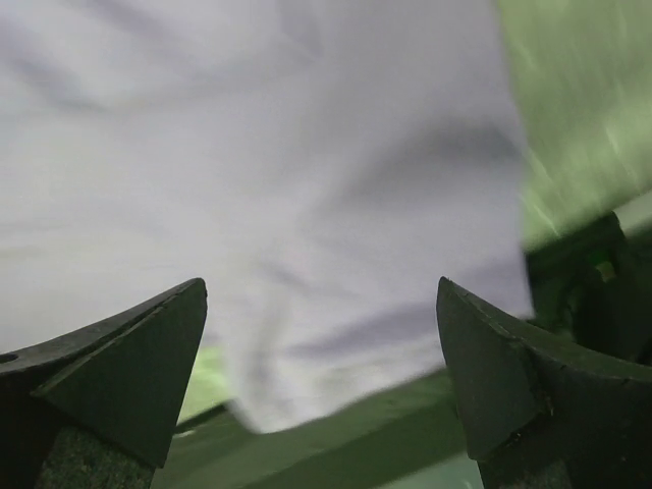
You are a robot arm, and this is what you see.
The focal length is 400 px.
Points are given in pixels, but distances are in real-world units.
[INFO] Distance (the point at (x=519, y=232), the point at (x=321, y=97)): 132 mm
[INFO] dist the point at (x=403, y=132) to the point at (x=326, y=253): 80 mm
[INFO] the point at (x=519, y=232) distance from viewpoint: 224 mm
